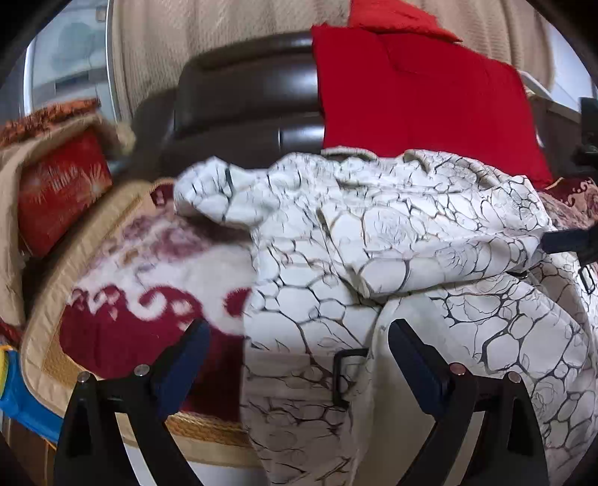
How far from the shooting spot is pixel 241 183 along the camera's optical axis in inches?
7.90

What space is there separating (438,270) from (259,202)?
16.1cm

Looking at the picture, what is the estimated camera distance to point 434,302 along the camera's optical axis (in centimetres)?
13.9

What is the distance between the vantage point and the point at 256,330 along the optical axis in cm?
14.1

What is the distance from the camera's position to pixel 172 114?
0.611m

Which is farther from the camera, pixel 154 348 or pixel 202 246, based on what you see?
pixel 202 246

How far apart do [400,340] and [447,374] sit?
3.2cm

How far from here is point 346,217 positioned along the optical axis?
0.200 m

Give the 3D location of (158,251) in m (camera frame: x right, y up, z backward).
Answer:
(-0.180, -0.008, -0.257)

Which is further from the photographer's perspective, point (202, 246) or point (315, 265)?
point (202, 246)

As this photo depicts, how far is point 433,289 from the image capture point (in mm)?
147

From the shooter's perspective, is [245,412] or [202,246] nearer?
[245,412]

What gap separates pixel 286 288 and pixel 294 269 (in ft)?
0.052

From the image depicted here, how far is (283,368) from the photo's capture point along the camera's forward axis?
125mm

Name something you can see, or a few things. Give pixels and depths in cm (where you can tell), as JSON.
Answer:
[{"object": "red box", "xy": [59, 190]}, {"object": "red cloth", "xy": [412, 93], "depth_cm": 48.1}]

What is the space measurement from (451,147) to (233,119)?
60.0 centimetres

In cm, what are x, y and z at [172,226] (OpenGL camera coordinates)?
(-19.5, 2.7, -31.5)

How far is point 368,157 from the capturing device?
0.368 metres
